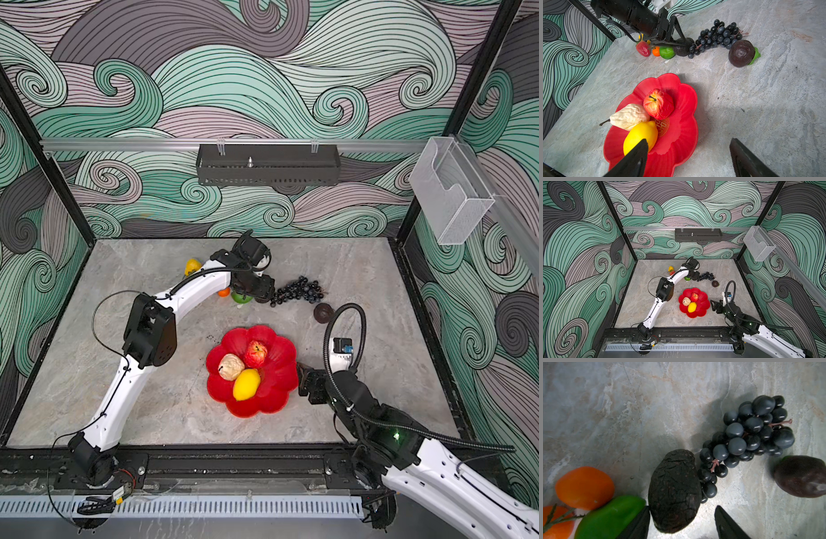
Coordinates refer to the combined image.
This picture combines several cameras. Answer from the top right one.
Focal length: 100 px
Operator: Measured only along the gripper's pointing direction, how far away from the fingertips is the fruit bowl at (685, 94)?
Robot: 15.7 cm.
Operator: Give the lateral move that would center the gripper on the fruit bowl at (685, 94).
Robot: Left by 0.5 cm.
